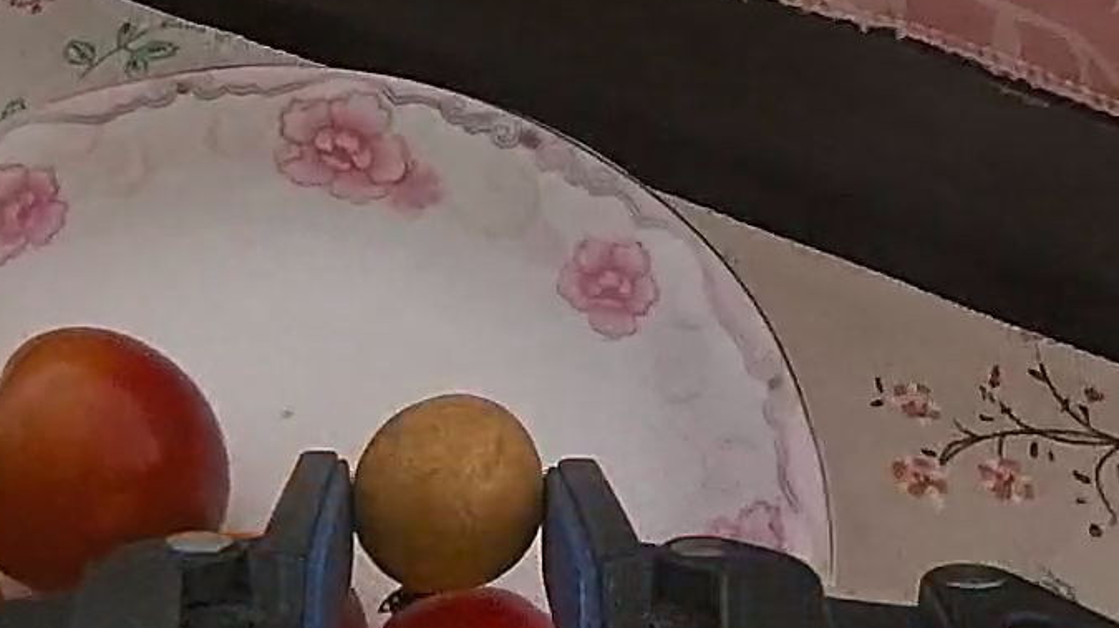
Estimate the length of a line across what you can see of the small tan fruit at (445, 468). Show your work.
True size ≈ 2.3 cm
Edges: (437, 397), (461, 591)
Size in pixels = √((461 - 437)² + (591 - 397)²) = 195 px
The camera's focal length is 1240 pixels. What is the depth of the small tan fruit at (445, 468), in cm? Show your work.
Depth = focal length · true size / size in pixels = 1240 · 2.3 / 195 = 14.6 cm
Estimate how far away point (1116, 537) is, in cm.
19.8
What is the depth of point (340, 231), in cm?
23.5
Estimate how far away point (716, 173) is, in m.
0.253
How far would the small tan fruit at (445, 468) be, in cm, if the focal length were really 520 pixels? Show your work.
Depth = focal length · true size / size in pixels = 520 · 2.3 / 195 = 6.1 cm
